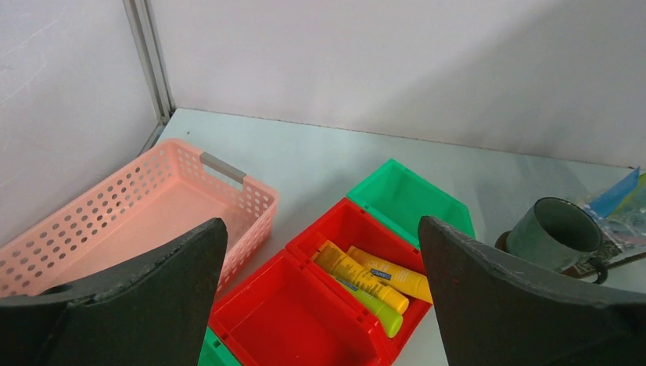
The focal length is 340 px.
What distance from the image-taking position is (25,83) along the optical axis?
1.281ft

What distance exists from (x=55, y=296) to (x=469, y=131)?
0.755 metres

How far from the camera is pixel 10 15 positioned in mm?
363

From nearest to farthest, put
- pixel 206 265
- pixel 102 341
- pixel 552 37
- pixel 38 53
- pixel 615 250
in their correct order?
pixel 102 341 → pixel 206 265 → pixel 38 53 → pixel 615 250 → pixel 552 37

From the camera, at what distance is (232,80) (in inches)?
26.27

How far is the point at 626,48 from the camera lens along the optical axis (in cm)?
57.5

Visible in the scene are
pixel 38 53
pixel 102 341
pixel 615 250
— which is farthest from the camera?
pixel 615 250

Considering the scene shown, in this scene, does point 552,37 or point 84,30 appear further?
point 552,37

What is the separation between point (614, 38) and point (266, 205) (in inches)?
25.39

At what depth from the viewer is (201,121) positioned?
688 mm

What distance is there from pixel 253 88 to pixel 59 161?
0.350 meters

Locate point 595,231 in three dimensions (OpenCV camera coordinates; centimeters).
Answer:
(37.4, 6.7, 45.5)

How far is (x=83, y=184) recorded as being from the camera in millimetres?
514

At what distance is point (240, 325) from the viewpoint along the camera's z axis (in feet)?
1.374

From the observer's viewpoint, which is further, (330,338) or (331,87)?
(331,87)

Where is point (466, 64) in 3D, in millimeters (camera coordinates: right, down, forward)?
(264, -218, 613)

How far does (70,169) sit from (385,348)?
1.613 feet

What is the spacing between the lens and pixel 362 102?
0.681 meters

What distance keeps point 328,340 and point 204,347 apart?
153mm

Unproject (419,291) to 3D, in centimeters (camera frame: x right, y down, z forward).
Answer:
(11.9, 13.3, 41.3)

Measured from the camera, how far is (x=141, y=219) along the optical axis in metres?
0.506

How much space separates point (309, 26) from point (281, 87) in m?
0.132

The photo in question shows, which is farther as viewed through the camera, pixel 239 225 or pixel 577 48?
pixel 577 48
